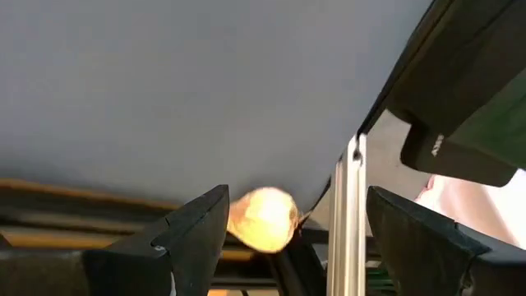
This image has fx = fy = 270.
(1) Which way is the metal rail at (353, 215), left or right of the gripper jaws?
Solution: right
(2) What's the distance from my viewpoint to the metal rail at (353, 215), in centimeters?
Solution: 19.9 cm
(3) Vertically, in the tool's frame, how far is it from the tool tip's line to the metal rail at (353, 215), in centimeters?
Solution: down: 5.7 cm
